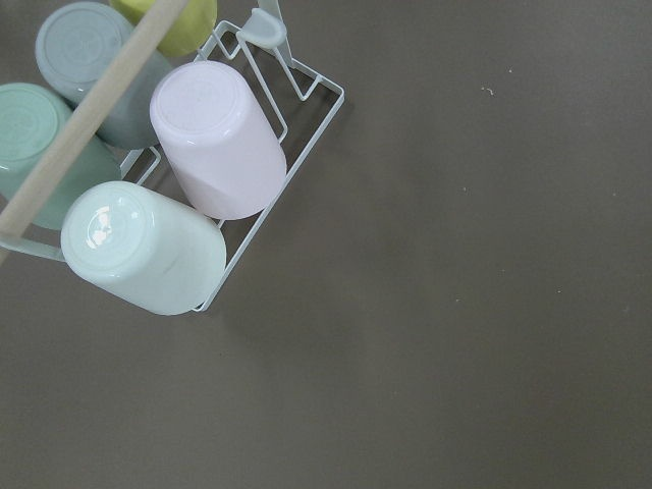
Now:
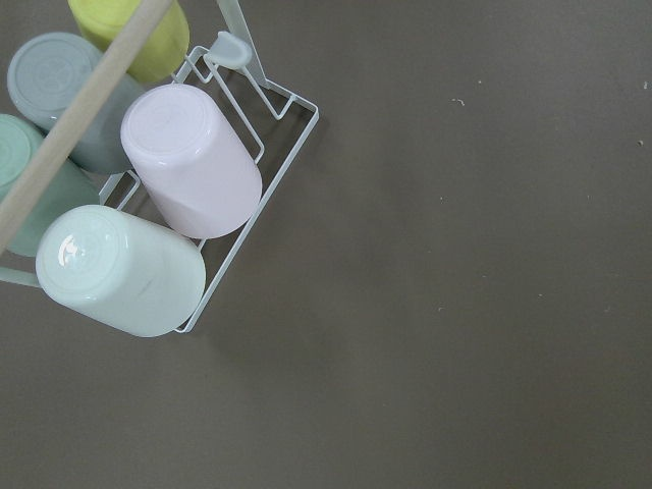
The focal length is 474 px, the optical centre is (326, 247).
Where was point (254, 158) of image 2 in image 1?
[278, 139]
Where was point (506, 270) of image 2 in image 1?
[526, 265]
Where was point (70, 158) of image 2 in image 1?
[96, 132]
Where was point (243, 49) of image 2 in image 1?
[278, 28]
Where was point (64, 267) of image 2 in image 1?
[89, 243]
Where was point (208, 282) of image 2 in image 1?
[226, 263]
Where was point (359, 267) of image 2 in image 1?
[377, 254]
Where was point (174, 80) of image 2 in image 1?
[199, 55]
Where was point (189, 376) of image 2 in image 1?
[204, 354]
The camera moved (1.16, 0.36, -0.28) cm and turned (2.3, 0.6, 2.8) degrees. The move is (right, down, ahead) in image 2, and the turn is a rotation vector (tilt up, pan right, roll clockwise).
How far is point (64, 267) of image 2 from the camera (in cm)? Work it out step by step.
In image 1: (89, 243)
Lens distortion: small
Without the rotation = (89, 243) rotated by (-2.3, -0.6, -2.8) degrees = (83, 274)
Disparity in x = 83 - 64 = 19 px
Pixels from centre = 83 - 326 = -243 px
Depth = (focal length · move right - pixels from centre · move ahead) / disparity = (474 · 1.16 - (-243) · (-0.28)) / 19 = (549.84 - 68.04) / 19 = 481.8 / 19 = 25.4 cm
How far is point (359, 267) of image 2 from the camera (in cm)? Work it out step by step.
In image 1: (377, 254)
Lens distortion: small
Without the rotation = (377, 254) rotated by (-2.3, -0.6, -2.8) degrees = (373, 271)
Disparity in x = 373 - 359 = 14 px
Pixels from centre = 373 - 326 = 47 px
Depth = (focal length · move right - pixels from centre · move ahead) / disparity = (474 · 1.16 - 47 · (-0.28)) / 14 = (549.84 - (-13.16)) / 14 = 563 / 14 = 40.2 cm
